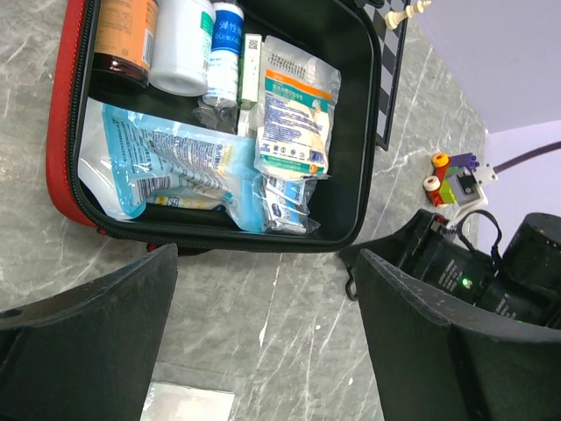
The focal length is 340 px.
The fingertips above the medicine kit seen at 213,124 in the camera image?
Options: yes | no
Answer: no
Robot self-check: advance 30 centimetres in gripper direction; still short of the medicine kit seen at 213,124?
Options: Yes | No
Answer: No
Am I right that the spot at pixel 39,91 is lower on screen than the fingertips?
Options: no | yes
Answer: no
